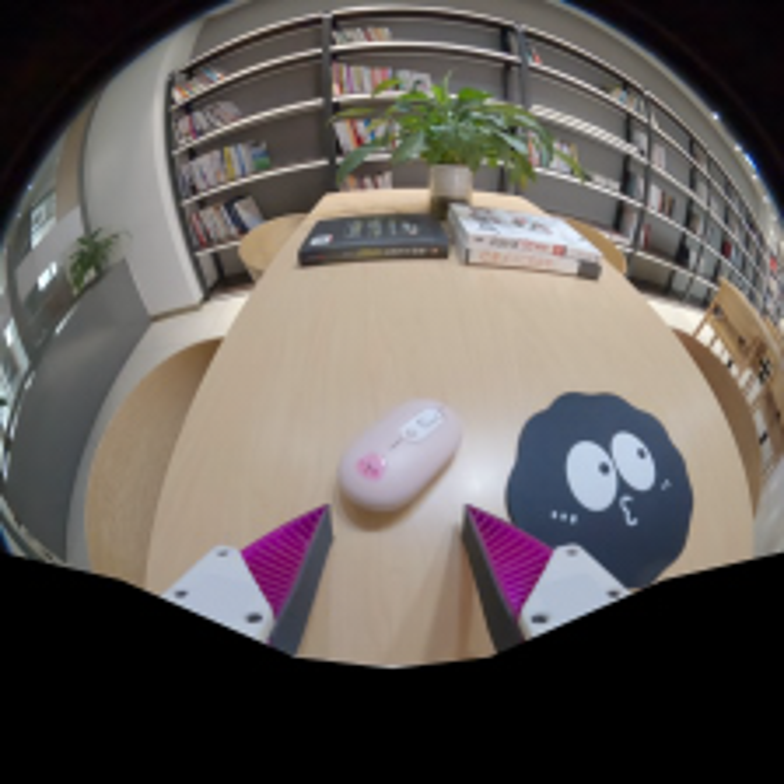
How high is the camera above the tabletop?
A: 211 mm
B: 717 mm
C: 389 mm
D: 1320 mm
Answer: A: 211 mm
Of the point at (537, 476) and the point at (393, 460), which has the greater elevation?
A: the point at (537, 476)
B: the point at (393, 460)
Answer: B: the point at (393, 460)
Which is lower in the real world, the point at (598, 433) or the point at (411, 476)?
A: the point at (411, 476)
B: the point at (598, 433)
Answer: B: the point at (598, 433)
